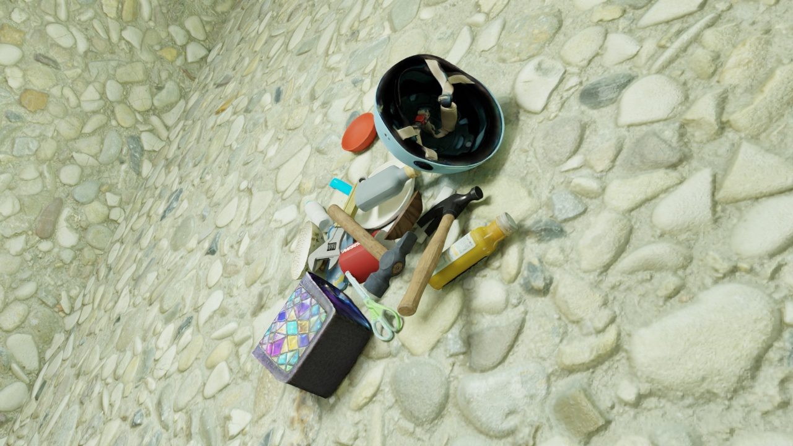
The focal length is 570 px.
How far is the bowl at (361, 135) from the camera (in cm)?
151.4
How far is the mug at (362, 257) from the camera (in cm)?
119.4
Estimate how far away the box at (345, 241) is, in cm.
131.1
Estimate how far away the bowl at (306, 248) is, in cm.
133.7
